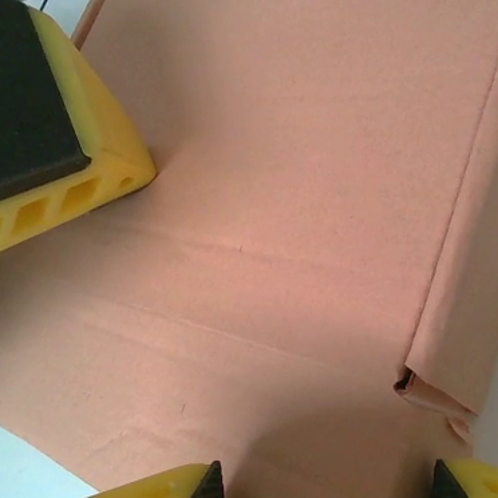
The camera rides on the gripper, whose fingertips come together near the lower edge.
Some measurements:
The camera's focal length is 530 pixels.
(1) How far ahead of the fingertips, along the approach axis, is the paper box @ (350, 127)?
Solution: ~1.7 inches
